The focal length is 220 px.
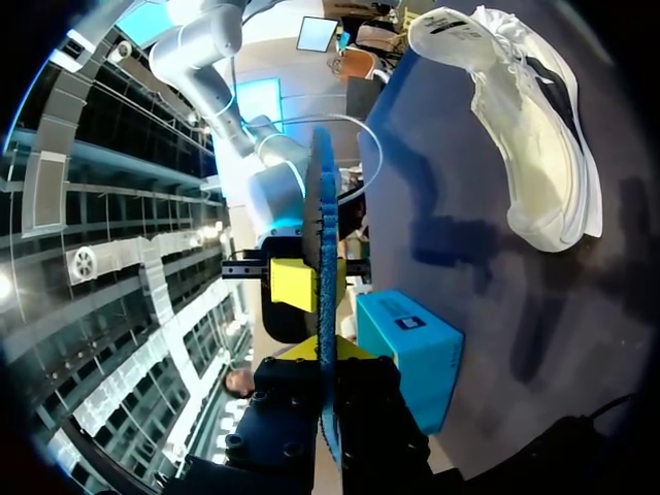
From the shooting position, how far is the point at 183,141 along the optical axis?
449.9 cm

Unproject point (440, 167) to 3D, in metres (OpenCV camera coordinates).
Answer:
(0.219, -0.165, 0.362)

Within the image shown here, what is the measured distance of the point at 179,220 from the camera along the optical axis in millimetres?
4795

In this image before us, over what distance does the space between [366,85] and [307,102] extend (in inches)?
30.86

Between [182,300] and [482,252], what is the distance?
590.5 centimetres

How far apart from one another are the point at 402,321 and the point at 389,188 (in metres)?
0.416

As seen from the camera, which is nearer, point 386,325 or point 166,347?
point 386,325

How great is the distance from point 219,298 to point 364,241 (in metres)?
5.470

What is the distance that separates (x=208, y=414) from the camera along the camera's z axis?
377.5 cm

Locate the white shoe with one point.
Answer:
[527,134]

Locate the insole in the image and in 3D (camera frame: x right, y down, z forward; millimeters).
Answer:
(325, 309), at (-1, 21, 80)

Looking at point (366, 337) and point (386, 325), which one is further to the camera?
point (366, 337)

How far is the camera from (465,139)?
270mm

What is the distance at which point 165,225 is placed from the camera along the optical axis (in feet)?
13.941

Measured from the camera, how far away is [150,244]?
3381 mm

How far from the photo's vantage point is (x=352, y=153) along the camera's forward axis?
6.412ft

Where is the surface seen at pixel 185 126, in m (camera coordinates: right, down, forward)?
(-4.081, -3.599, 4.451)

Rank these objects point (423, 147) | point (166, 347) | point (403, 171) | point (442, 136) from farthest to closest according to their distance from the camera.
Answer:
point (166, 347) → point (403, 171) → point (423, 147) → point (442, 136)

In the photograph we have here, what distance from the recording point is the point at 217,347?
18.287ft
